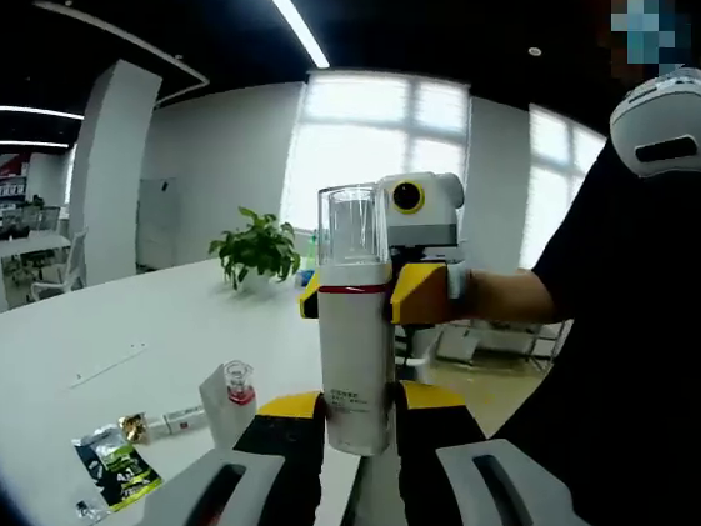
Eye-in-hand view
Q1. Looking at this photo, would you say the point at x=213, y=170 is nearer to the camera than the point at x=519, y=179? Answer yes or no.
A1. no

Q2. between the point at x=305, y=83 and the point at x=349, y=411 which is further from camera
A2. the point at x=305, y=83

Q3. nearer the camera? the point at x=328, y=415 or the point at x=426, y=198
A3. the point at x=328, y=415

Q4. Give me the depth of the point at x=541, y=198. In metres, please.
A4. 2.10 m

Q5. Measure the point at x=426, y=198 to the point at x=541, y=198, straight line. In metres, please.
A5. 2.73 m

